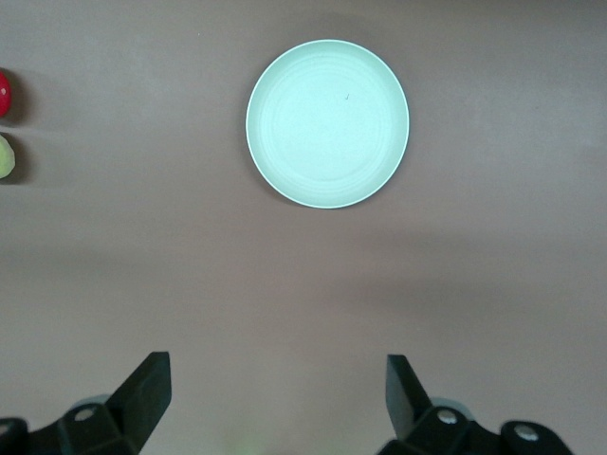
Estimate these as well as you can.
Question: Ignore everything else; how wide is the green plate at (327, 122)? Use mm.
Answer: 228 millimetres

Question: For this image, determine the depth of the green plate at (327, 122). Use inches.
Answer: 20.6 inches

